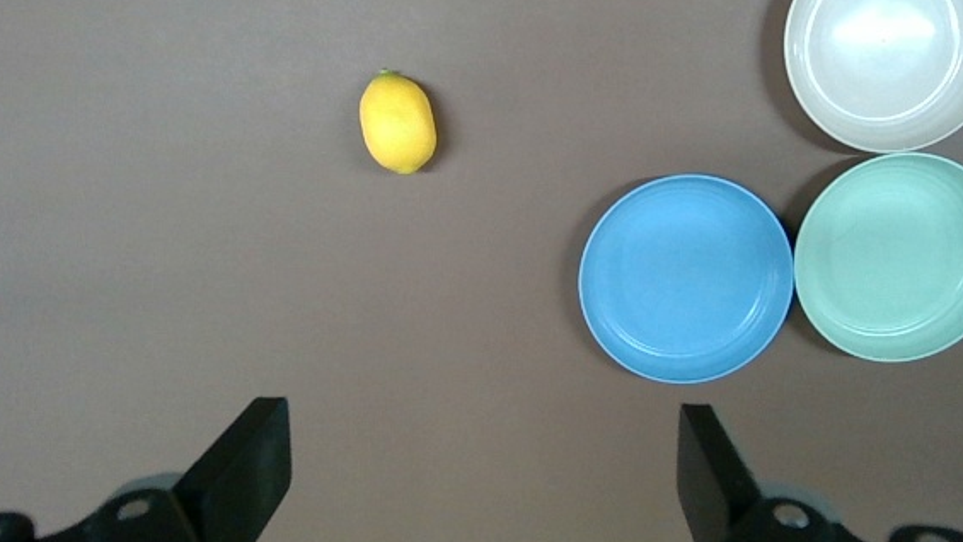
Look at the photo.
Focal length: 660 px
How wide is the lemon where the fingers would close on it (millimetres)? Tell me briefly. roughly 61 mm
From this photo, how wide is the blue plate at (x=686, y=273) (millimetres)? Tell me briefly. Close to 194 mm.
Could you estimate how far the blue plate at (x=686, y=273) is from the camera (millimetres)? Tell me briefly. Around 621 mm.
